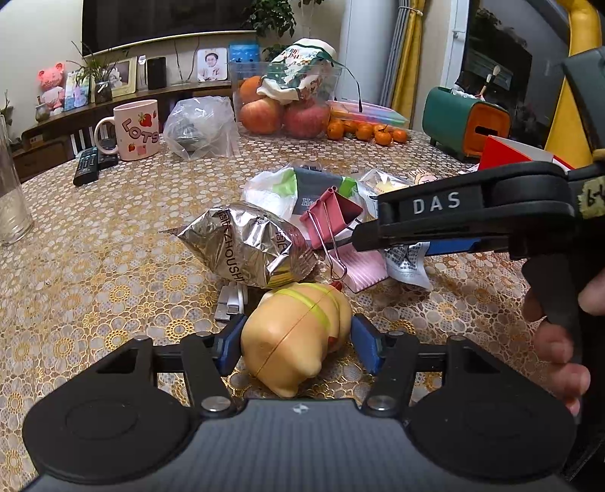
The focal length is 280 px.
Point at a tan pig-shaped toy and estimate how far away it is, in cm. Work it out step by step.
Location: (297, 323)
Endpoints: (260, 302), (324, 357)
Apparent size = sqrt((324 - 260)^2 + (357 - 302)^2) = 84 px
Real size ≈ 3.8 cm
Distance = focal length * real size / apparent size = 280 * 3.8 / 84 = 12.7 cm
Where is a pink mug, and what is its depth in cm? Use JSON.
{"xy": [135, 120], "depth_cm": 37.1}
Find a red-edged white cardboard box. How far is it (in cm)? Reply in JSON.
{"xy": [501, 151], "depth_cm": 27.6}
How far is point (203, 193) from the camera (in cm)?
32.4
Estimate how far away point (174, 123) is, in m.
0.370
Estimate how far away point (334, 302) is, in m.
0.139
